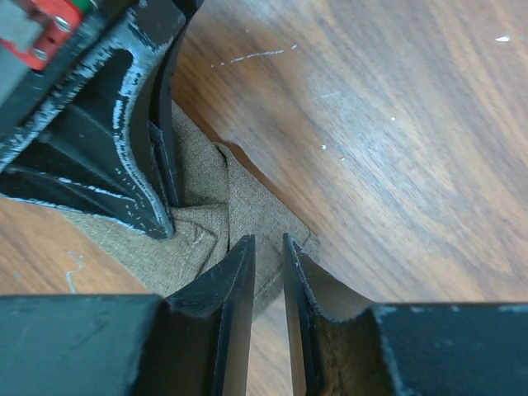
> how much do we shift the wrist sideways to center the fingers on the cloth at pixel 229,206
Left by 2.0cm.
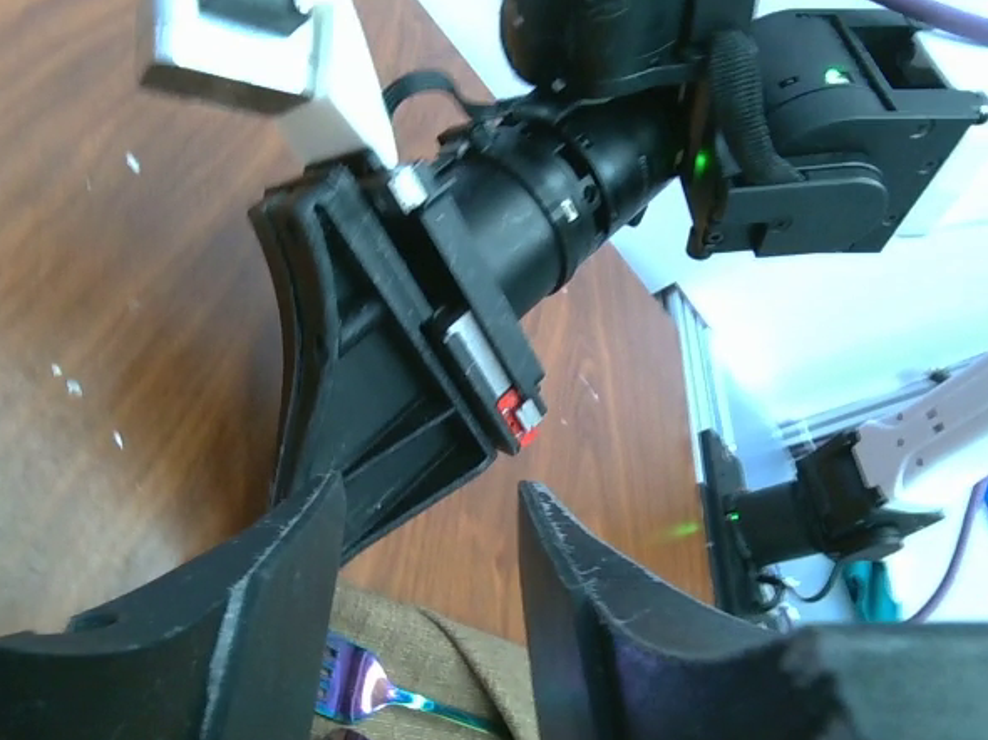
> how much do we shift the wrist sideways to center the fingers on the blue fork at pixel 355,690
Left by 2.7cm.
